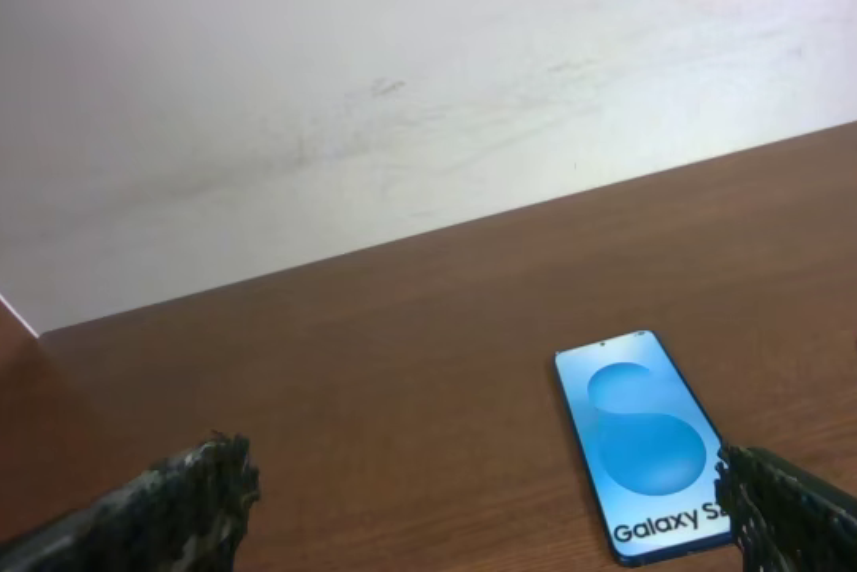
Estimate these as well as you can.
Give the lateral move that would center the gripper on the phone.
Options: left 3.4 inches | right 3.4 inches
right 3.4 inches
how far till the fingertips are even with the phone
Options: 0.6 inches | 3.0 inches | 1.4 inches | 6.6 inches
6.6 inches
